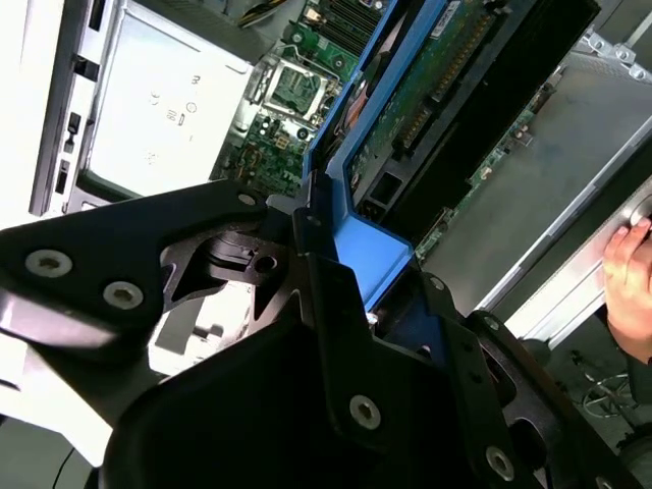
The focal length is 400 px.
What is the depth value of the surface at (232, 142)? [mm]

Roughly 406 millimeters.

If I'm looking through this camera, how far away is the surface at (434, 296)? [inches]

Roughly 5 inches.

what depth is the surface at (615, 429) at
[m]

Roughly 1.73 meters.

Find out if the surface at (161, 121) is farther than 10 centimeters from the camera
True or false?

True.

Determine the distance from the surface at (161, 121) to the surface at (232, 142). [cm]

Roughly 15 centimeters.

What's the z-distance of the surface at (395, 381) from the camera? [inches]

Roughly 3 inches.

